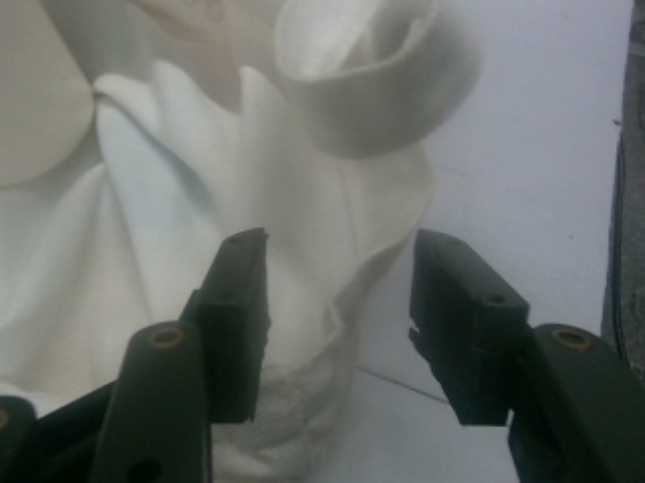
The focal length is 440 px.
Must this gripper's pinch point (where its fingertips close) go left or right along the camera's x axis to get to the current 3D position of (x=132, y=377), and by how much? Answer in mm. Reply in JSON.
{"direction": "left", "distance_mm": 30}

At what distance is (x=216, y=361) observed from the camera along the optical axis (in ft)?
0.241

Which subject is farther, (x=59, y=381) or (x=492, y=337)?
(x=59, y=381)

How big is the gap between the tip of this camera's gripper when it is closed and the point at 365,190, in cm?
7.6

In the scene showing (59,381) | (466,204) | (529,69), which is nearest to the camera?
(59,381)

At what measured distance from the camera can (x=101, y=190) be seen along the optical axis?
0.175 metres

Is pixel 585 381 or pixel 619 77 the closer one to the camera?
pixel 585 381

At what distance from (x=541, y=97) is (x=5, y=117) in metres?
0.224

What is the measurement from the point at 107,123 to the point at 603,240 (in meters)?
0.210

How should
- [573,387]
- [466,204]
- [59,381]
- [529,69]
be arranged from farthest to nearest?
[529,69], [466,204], [59,381], [573,387]

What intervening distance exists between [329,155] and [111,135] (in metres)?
0.090

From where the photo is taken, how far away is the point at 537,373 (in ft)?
0.221

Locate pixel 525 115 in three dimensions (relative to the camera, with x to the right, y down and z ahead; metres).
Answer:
(0.094, -0.058, 0.207)

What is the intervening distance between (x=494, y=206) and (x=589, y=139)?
58 mm

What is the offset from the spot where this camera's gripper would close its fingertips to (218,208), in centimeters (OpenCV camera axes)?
(-4.3, -1.9, 5.5)

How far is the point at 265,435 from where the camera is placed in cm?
12.5

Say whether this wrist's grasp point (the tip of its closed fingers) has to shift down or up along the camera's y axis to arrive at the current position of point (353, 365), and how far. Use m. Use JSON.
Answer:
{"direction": "down", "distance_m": 0.037}

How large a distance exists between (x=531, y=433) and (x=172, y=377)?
0.180 feet

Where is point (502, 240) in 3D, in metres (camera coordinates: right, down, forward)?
(0.073, 0.000, 0.183)

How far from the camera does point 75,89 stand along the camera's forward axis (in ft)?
0.557

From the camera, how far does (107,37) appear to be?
0.577ft

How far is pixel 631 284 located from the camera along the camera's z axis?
86.6 cm

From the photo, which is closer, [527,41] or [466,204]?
[466,204]

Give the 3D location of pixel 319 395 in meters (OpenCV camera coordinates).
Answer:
(-0.001, 0.048, 0.137)

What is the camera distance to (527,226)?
185mm

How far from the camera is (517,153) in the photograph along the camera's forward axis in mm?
199

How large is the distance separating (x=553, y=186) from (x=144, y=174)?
172mm
